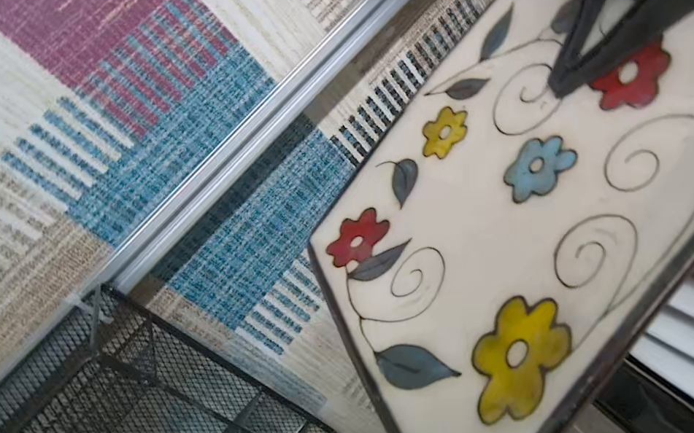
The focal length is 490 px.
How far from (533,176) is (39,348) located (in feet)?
1.435

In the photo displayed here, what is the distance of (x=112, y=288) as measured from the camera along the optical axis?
48.5cm

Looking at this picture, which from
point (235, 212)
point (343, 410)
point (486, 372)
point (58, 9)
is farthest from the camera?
point (343, 410)

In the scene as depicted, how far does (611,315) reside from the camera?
14.8 cm

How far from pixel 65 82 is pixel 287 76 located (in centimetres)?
18.1

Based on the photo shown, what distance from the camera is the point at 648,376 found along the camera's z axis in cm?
24.1

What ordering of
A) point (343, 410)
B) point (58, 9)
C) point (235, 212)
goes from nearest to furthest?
point (58, 9) < point (235, 212) < point (343, 410)

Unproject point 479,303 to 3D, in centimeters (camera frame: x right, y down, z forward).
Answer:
(5.7, 3.5, 20.3)

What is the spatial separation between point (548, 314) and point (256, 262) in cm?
43.5

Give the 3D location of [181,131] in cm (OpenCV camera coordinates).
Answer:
(-15.2, -7.7, 52.3)

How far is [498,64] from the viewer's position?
276mm

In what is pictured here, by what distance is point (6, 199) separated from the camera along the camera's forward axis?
0.489 metres

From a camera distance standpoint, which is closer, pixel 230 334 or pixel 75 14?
pixel 75 14

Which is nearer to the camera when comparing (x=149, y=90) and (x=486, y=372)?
(x=486, y=372)

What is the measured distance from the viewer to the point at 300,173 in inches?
22.43

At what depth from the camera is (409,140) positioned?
30.4 cm

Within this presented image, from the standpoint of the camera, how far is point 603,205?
174 mm

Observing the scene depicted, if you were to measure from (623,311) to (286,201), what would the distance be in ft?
1.492

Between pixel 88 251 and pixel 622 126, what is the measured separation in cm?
48.4

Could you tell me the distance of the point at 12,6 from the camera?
463mm

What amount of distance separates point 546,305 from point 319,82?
0.376 metres

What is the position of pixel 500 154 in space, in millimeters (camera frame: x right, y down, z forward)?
(78, -29, 238)

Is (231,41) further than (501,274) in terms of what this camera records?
Yes
